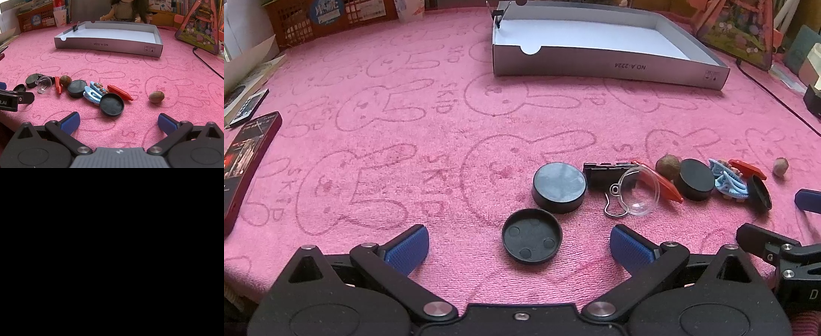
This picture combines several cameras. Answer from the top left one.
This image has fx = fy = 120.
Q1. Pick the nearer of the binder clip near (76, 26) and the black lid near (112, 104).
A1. The black lid

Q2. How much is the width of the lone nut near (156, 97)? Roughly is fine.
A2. Approx. 24 mm

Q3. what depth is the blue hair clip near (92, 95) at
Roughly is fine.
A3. Approx. 179 mm

